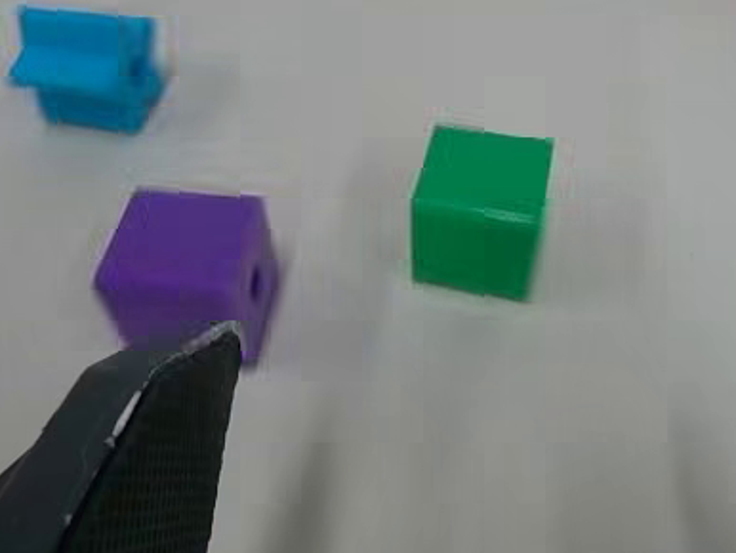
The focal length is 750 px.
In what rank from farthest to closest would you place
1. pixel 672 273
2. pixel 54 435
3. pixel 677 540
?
pixel 672 273, pixel 677 540, pixel 54 435

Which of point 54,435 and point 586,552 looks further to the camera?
point 586,552

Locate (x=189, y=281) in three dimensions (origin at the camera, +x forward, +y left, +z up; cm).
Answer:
(15.4, 3.6, -0.1)

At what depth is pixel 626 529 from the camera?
14.7 centimetres

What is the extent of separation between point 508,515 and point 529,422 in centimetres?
2.3

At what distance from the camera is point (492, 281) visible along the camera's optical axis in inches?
7.10

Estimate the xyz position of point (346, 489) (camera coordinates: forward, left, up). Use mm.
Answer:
(159, 4, -45)

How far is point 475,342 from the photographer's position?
0.595 feet

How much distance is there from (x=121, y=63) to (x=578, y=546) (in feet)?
0.574

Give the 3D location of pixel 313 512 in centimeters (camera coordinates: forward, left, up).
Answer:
(15.6, 1.1, -4.9)

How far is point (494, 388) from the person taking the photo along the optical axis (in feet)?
0.567

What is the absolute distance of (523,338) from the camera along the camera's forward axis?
0.593 ft

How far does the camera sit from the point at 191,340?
9.0cm

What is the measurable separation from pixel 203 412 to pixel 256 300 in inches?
3.28

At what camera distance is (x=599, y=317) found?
0.599ft

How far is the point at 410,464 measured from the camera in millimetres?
162

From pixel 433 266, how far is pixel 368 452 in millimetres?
48

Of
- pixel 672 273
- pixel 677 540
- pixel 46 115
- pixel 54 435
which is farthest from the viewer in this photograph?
pixel 46 115

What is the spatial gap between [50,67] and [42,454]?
17.9cm

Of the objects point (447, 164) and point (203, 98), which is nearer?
point (447, 164)

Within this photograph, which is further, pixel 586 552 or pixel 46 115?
pixel 46 115

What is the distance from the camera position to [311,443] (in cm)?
16.7

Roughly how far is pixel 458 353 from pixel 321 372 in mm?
33
